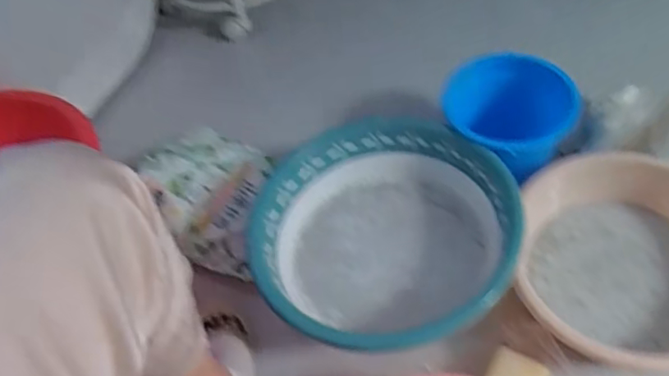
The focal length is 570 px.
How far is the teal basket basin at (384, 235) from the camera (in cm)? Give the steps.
Edge pixels: (245, 236), (523, 236)
Real size ≈ 39.4 cm
Size in the image = 523 − 245 = 278 px
Depth = focal length × real size / size in the image = 570 × 39.4 / 278 = 80.8 cm
